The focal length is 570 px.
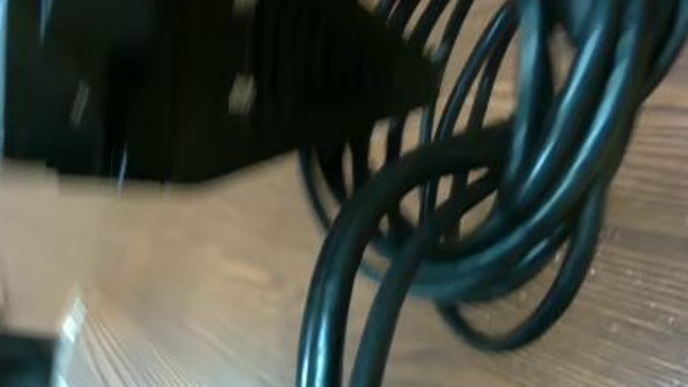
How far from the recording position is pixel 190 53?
10.7 centimetres

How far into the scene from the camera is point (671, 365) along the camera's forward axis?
0.786ft

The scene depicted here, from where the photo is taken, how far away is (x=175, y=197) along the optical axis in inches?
26.22

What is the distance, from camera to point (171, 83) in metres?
0.10

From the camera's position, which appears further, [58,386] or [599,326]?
[58,386]

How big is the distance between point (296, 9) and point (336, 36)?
0.01 m

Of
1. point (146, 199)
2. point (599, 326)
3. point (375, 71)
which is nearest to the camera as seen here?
point (375, 71)

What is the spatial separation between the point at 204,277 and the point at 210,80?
0.48 metres

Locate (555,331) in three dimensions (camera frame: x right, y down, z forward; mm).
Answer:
(105, 69, 282)

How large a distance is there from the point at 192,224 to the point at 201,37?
52.9 cm

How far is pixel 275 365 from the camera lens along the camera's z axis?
17.26 inches

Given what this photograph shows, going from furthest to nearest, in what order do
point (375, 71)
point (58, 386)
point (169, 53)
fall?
point (58, 386) → point (375, 71) → point (169, 53)

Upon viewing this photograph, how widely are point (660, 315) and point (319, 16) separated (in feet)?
0.69

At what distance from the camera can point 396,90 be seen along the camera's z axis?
151 mm

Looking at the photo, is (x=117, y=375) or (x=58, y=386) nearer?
(x=117, y=375)

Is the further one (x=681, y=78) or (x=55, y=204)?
(x=55, y=204)

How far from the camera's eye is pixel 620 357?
0.839ft

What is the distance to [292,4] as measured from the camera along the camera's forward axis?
0.409ft

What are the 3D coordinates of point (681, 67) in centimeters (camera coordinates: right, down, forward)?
(16.0, -5.9, 27.5)

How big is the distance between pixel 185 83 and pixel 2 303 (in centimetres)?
81.6

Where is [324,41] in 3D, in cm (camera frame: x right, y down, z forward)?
(-0.4, -3.5, 13.3)

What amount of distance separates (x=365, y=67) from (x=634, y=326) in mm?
192

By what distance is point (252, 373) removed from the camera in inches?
18.10
